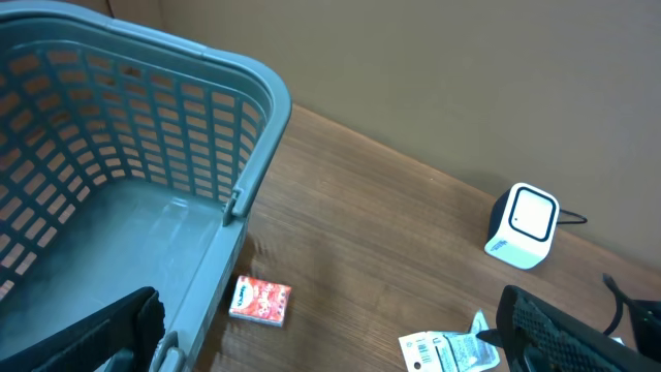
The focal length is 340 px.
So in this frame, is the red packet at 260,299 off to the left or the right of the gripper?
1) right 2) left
2) left
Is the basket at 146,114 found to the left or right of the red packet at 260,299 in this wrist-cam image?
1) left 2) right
1) left
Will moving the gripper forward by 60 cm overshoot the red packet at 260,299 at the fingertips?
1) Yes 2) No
1) Yes
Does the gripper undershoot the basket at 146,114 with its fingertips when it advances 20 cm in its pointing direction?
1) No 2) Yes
2) Yes
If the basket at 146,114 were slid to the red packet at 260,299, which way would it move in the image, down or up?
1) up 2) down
2) down
